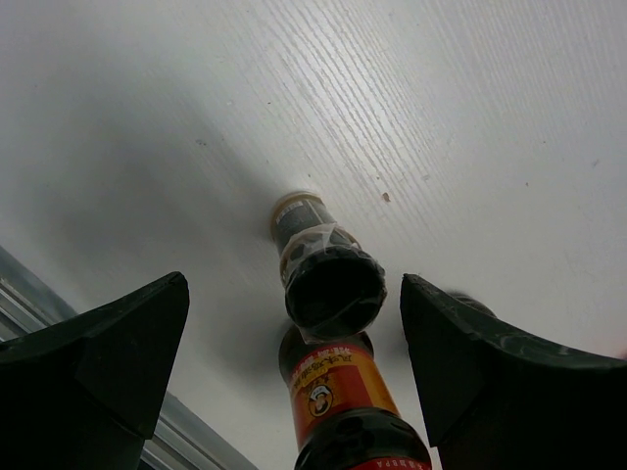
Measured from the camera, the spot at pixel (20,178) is 215 millimetres away.
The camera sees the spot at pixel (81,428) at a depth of 81 millimetres.
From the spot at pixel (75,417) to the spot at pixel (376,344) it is 239 millimetres.
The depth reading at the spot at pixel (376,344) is 291 millimetres.
